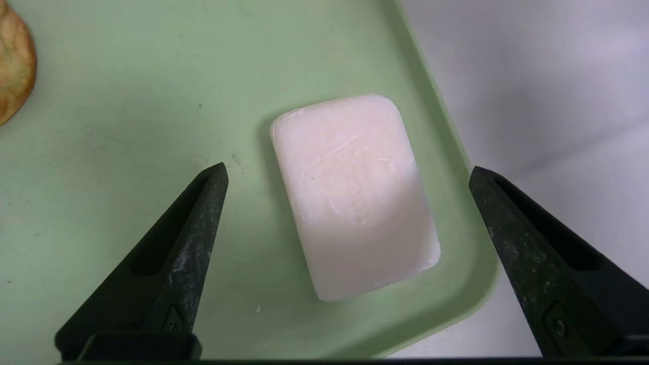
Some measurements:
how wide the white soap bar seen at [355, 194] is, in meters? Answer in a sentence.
In reality, the white soap bar seen at [355, 194] is 0.060 m wide.
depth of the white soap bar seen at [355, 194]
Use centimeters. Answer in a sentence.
The white soap bar seen at [355, 194] is at a depth of 14.2 cm.
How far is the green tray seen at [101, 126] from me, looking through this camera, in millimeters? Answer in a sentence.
The distance from the camera to the green tray seen at [101, 126] is 159 mm.
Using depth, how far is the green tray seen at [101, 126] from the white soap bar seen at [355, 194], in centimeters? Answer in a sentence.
The distance separating the green tray seen at [101, 126] and the white soap bar seen at [355, 194] is roughly 12.8 cm.
